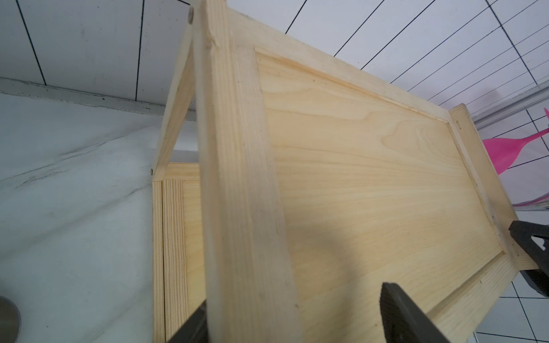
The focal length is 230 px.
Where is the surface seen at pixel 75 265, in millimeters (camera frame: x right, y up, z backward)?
(-172, -76, -223)

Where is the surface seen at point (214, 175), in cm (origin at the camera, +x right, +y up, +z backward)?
(-1.9, -0.1, -7.8)

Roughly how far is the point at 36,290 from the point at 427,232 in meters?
0.304

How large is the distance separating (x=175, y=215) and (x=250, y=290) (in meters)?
0.206

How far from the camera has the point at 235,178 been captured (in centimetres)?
8.0

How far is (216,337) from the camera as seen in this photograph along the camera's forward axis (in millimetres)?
66

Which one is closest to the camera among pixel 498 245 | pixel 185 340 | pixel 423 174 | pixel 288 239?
pixel 185 340

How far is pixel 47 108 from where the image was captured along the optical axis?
254mm

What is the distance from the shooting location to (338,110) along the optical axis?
13.6cm

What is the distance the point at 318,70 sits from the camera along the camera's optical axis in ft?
0.439

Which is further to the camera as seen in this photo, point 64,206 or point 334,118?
point 64,206

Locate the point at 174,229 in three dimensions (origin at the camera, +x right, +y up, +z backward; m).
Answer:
(-0.100, -0.056, -0.249)

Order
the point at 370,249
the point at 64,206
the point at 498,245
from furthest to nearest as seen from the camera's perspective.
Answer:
the point at 64,206, the point at 498,245, the point at 370,249

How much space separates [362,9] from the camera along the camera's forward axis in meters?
0.237

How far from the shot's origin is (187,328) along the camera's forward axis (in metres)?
0.074

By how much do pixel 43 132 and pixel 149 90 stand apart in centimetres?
10.5

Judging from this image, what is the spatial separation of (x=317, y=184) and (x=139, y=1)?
0.225 m

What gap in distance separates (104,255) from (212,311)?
0.219m

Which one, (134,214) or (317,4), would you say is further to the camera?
(134,214)

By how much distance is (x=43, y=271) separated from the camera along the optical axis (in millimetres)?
214

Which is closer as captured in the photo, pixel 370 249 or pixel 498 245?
pixel 370 249

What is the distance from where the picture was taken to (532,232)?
0.608 feet

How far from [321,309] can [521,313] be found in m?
0.710
